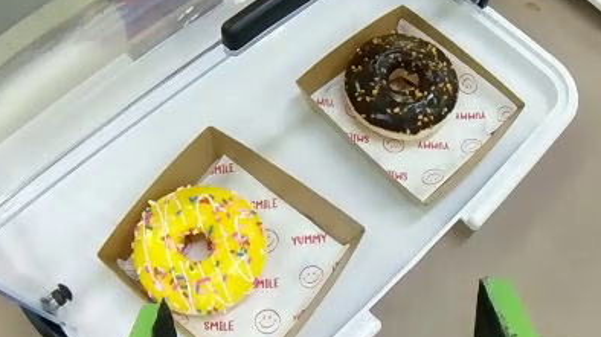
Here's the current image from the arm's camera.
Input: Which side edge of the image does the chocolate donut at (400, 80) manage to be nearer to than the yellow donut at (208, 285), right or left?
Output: Right
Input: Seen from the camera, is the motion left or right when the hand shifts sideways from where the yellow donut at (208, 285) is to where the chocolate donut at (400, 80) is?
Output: Right
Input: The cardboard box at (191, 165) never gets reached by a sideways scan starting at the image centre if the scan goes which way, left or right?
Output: Right
